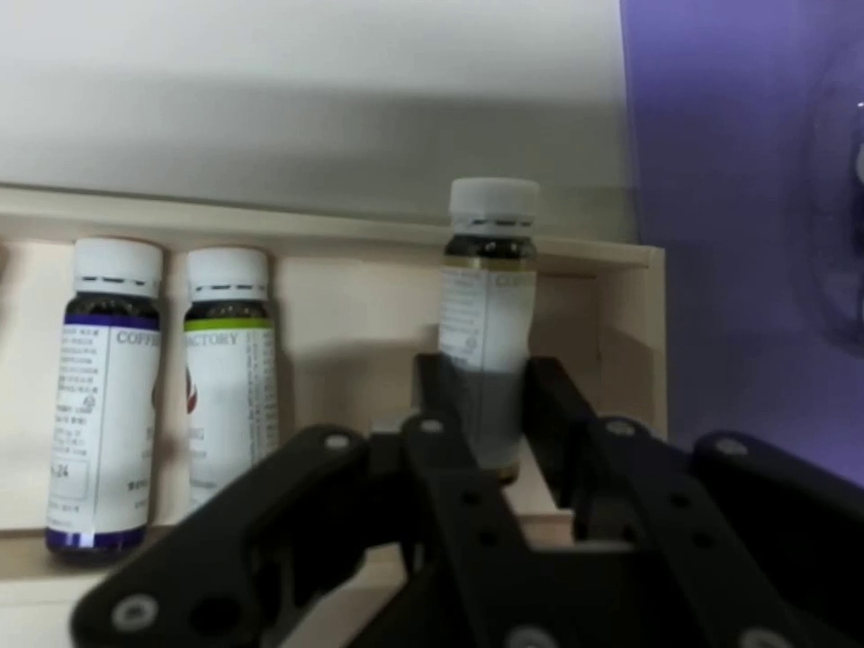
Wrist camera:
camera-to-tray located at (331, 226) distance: 7 inches
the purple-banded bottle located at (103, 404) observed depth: 7 inches
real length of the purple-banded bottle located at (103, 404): 3 inches
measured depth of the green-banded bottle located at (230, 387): 7 inches
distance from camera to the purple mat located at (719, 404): 9 inches
